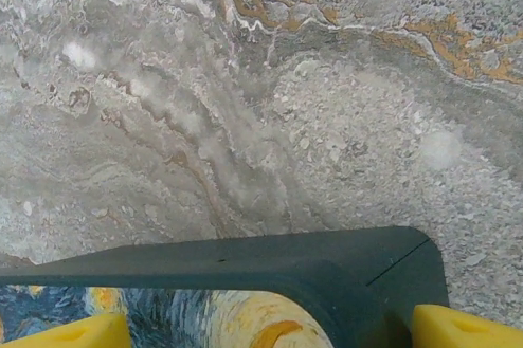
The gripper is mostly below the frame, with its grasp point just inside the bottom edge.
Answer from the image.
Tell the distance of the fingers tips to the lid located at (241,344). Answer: 1.4 centimetres, roughly.
